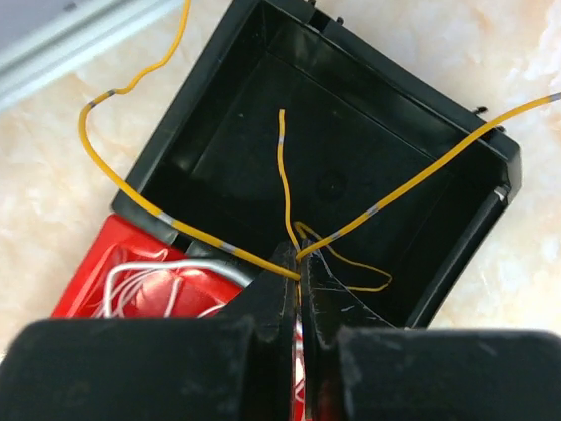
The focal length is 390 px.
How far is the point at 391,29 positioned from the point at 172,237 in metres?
0.18

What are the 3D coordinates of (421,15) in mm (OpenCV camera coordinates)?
(88, -121, 236)

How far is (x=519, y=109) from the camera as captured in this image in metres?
0.24

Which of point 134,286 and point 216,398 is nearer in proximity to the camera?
point 216,398

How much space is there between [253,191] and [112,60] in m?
0.12

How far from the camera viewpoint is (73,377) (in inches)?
1.28

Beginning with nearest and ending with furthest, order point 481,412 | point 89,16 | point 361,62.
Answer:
point 481,412
point 361,62
point 89,16

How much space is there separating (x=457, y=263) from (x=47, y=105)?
0.26 m

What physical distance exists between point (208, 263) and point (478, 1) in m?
0.23

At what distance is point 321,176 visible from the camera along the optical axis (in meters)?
0.25

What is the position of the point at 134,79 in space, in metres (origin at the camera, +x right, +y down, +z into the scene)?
(-0.089, -0.080, 0.239)

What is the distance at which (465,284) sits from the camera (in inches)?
10.24

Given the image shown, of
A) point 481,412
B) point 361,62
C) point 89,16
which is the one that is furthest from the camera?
point 89,16

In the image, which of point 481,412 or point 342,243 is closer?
point 481,412

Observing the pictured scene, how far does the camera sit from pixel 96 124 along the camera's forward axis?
0.802 ft

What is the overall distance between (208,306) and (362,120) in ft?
0.47

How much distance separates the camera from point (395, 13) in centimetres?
23.6

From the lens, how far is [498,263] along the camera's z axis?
25.8 centimetres

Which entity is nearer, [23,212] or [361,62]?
[361,62]

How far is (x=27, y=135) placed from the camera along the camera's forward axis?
24.5 cm

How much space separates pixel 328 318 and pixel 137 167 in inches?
4.90

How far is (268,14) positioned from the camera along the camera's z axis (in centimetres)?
17.5

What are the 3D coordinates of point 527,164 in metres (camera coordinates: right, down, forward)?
(0.163, -0.030, 0.249)
